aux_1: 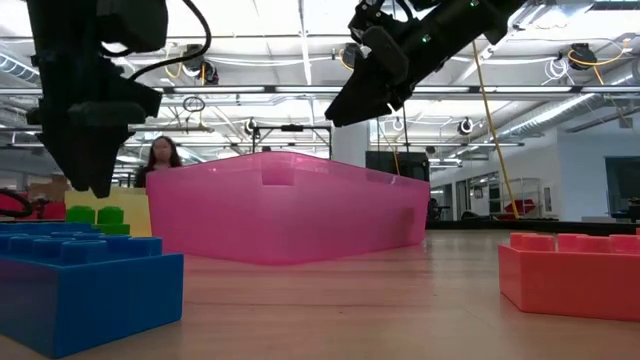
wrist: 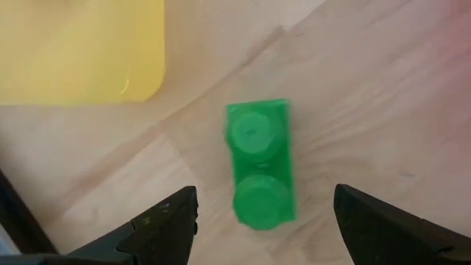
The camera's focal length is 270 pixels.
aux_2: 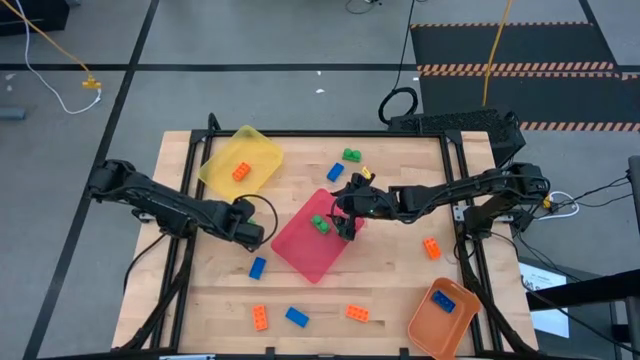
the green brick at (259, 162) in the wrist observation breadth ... 3 cm
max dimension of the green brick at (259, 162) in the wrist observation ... 6 cm
